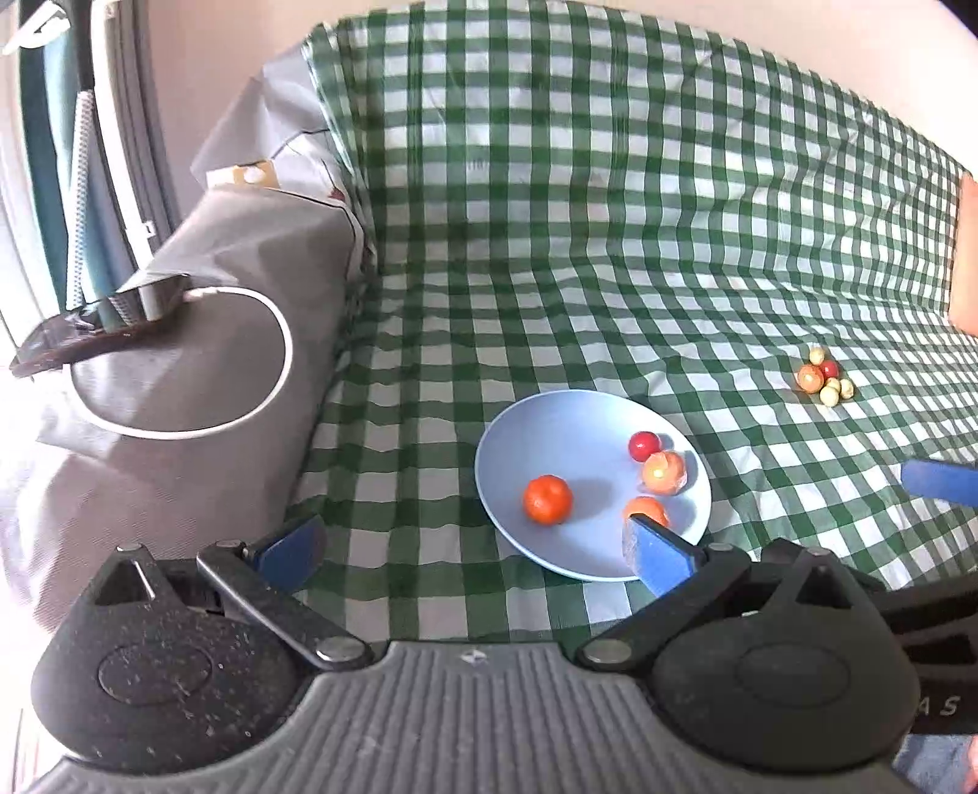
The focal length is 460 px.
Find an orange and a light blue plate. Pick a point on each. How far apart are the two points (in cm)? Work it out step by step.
Orange: pixel (548, 500), depth ≈ 31.6 cm
Light blue plate: pixel (572, 433), depth ≈ 39.4 cm
Gap across the image ≈ 5.4 cm
Depth gap = 39.4 - 31.6 = 7.8 cm
Straight-line distance = √(gap across the image² + depth gap²) = √(5.4² + 7.8²) = 9.5 cm
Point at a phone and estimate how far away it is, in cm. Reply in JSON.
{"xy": [107, 324], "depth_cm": 22.2}
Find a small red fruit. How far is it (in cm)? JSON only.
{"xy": [643, 444], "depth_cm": 36.0}
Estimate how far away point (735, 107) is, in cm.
51.6
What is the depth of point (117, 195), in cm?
48.3
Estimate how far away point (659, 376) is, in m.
0.463
